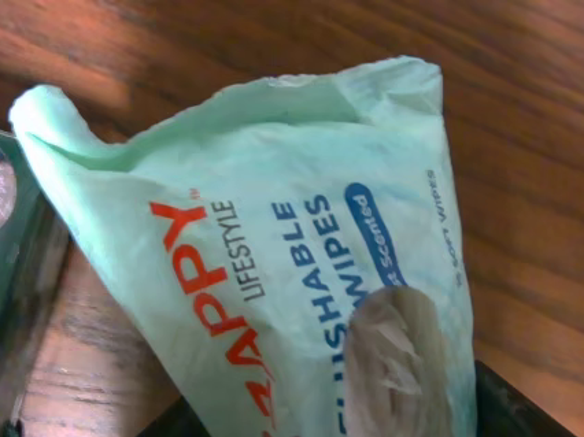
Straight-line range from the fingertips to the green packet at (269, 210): 5.0 cm.
